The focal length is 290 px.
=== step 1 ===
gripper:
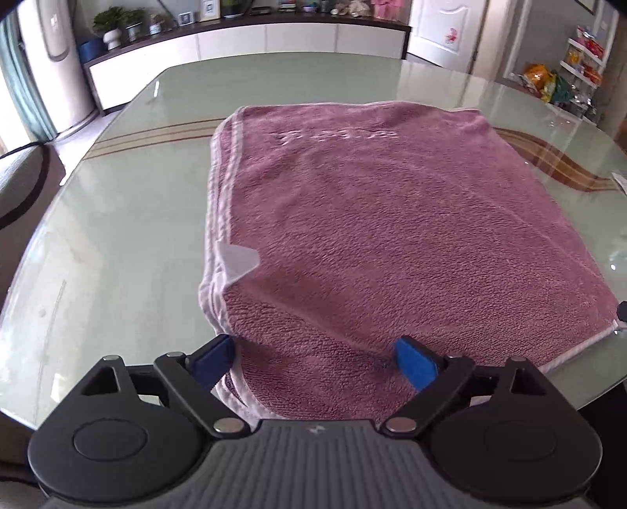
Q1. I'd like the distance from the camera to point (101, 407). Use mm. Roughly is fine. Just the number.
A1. 52

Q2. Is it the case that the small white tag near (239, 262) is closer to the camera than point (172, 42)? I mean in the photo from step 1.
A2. yes

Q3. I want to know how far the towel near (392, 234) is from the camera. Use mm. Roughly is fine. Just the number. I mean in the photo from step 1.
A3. 195

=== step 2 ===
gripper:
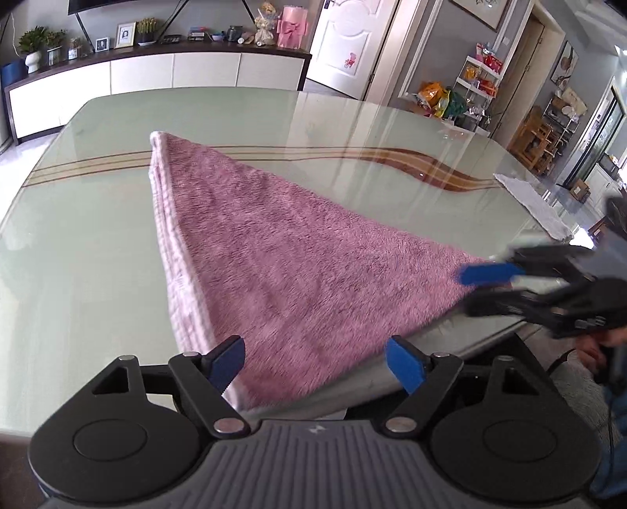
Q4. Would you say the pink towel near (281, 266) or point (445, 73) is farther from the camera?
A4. point (445, 73)

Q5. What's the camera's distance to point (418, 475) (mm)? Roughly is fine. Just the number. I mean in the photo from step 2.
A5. 45

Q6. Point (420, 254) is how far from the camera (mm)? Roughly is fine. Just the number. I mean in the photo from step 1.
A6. 187

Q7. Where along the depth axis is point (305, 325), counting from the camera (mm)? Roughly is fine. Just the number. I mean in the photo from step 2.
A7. 195

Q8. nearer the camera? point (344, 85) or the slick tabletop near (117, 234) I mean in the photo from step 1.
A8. slick tabletop near (117, 234)

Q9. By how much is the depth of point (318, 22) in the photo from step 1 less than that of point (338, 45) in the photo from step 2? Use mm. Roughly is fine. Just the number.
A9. 997

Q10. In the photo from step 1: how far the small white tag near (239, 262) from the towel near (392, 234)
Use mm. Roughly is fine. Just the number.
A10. 101

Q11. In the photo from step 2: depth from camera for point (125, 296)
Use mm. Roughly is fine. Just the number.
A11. 188

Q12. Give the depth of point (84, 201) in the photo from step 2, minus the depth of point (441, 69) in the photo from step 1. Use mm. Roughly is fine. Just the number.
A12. -249

